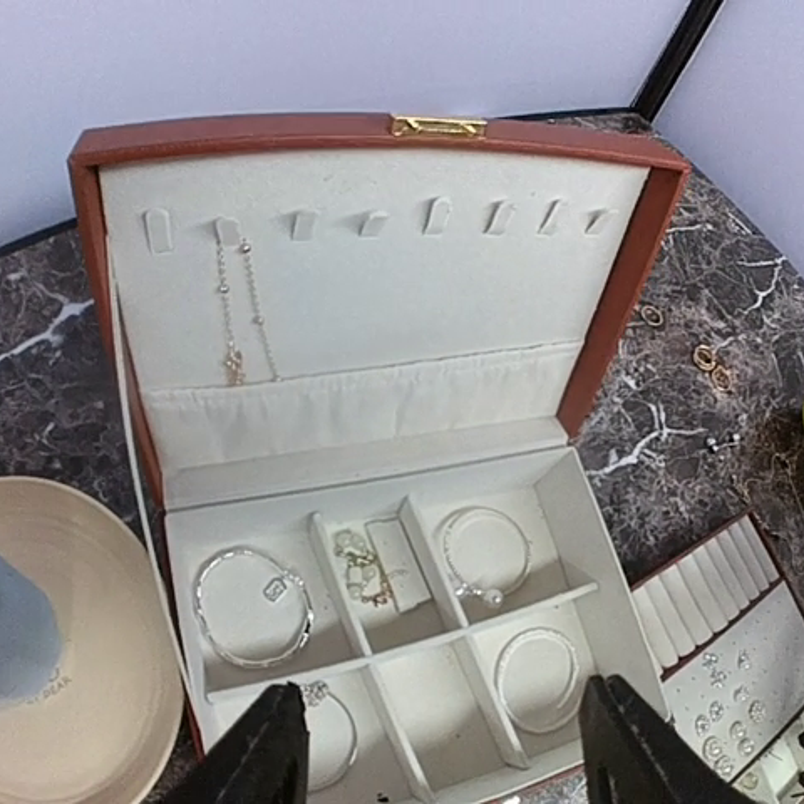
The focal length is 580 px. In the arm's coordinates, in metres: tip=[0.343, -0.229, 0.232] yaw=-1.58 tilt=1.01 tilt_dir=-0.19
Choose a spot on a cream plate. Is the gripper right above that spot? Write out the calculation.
Cream plate: pixel (79, 704)
Where the gripper would land: (337, 720)
Error right in the picture ≈ -0.140 m
Error up in the picture ≈ -0.011 m (measured in the arm's xy plane; from this camera angle, the point appears above the landing spot)
Picture right, in the arm's axes = (cos(yaw), sin(yaw)) = (cos(-1.58), sin(-1.58)) = (-0.009, -1.000)
Picture up, in the arm's axes = (-sin(yaw), cos(yaw)) = (1.000, -0.009)
Move = error right × picture right + error up × picture up = -0.140 × (-0.009, -1.000) + (-0.011) × (1.000, -0.009) = (-0.010, 0.140) m
Goal = tip + move = (0.343, -0.229) + (-0.010, 0.140) = (0.333, -0.089) m
Length of the move = √((-0.010)² + 0.140²) = 0.140 m
Lined up (within 0.02 m)? 0.140 ≥ 0.02, so no
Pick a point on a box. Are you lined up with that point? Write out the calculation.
Box: pixel (330, 268)
Where the gripper would land: (337, 720)
Error right in the picture ≈ -0.028 m
Error up in the picture ≈ 0.155 m
Picture right, in the arm's axes = (cos(yaw), sin(yaw)) = (cos(-1.58), sin(-1.58)) = (-0.009, -1.000)
Picture up, in the arm's axes = (-sin(yaw), cos(yaw)) = (1.000, -0.009)
Move = error right × picture right + error up × picture up = -0.028 × (-0.009, -1.000) + 0.155 × (1.000, -0.009) = (0.155, 0.027) m
Goal = tip + move = (0.343, -0.229) + (0.155, 0.027) = (0.498, -0.202) m
Length of the move = √(0.155² + 0.027²) = 0.157 m
Lined up (within 0.02 m)? 0.157 ≥ 0.02, so no
